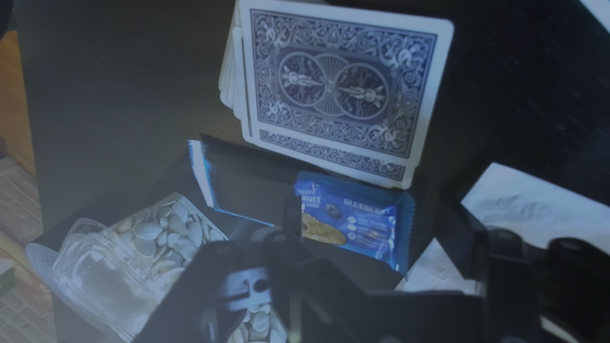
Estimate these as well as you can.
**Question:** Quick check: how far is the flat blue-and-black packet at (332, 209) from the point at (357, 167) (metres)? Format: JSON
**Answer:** {"estimate_m": 0.029}

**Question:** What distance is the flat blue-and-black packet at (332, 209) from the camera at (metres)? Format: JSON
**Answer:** {"estimate_m": 0.188}

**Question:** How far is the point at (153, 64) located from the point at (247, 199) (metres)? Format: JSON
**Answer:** {"estimate_m": 0.095}

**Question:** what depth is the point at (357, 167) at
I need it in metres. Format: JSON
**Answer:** {"estimate_m": 0.172}

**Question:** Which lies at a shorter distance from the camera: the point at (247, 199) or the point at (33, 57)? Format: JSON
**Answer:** {"estimate": "point at (247, 199)"}

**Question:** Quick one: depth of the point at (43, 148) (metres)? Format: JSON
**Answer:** {"estimate_m": 0.324}

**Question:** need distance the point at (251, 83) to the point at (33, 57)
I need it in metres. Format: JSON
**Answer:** {"estimate_m": 0.189}

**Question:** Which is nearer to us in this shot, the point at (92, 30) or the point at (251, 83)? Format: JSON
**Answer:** {"estimate": "point at (251, 83)"}

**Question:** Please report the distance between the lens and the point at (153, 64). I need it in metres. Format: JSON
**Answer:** {"estimate_m": 0.202}

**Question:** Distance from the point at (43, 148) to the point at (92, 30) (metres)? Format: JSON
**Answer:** {"estimate_m": 0.176}

